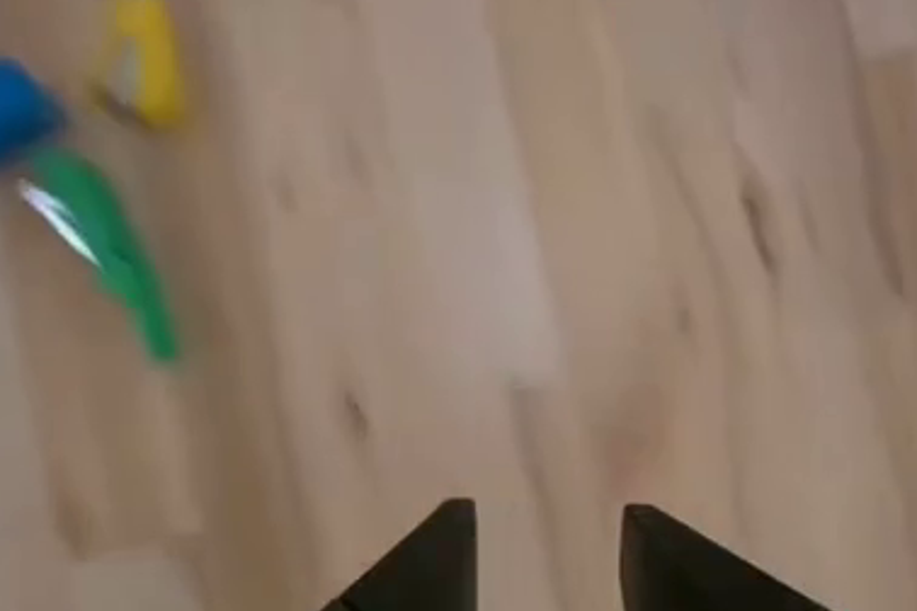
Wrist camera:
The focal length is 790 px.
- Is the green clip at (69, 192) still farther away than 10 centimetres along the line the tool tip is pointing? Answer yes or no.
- yes
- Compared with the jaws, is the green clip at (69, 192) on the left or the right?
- Left.
